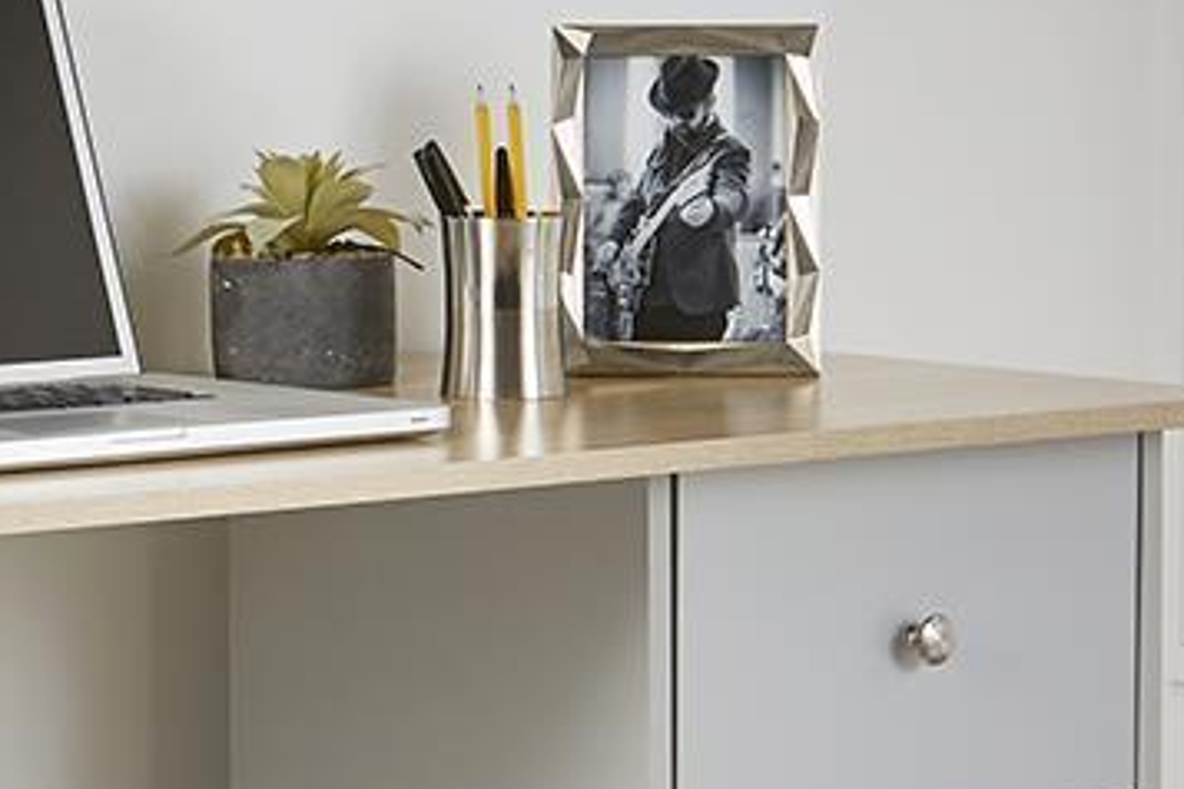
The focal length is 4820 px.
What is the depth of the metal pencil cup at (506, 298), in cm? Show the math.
Opposite edges: (485, 212), (485, 412)
True span: about 12.6 cm
Apparent span = 412 - 212 = 200 px
Depth = focal length * true span / apparent span = 4820 * 12.6 / 200 = 303.7 cm
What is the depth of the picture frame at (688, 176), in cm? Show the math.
Opposite edges: (682, 24), (682, 363)
True span: about 21.5 cm
Apparent span = 363 - 24 = 339 px
Depth = focal length * true span / apparent span = 4820 * 21.5 / 339 = 305.7 cm
